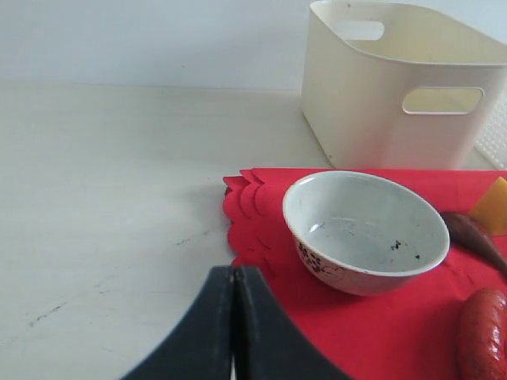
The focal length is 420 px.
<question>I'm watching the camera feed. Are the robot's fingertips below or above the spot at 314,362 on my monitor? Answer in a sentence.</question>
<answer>The robot's fingertips appear above the spot at 314,362 in the photo.</answer>
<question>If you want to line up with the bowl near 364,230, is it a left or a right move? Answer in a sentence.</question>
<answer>In the photo, the bowl near 364,230 is found to the right of the gripper.</answer>
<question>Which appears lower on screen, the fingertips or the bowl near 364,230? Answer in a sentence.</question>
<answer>In the 2D image, the fingertips appear lower than the bowl near 364,230.</answer>
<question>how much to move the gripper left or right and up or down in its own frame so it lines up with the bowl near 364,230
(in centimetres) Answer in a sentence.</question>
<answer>The alignment correction needed for the bowl near 364,230 in gripper coordinates is 11.5 cm to the right and 9.6 cm down.</answer>
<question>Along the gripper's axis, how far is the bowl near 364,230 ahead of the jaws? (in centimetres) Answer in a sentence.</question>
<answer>Depth-wise, along the approach, the bowl near 364,230 lies in front of the fingers by 23.3 cm.</answer>
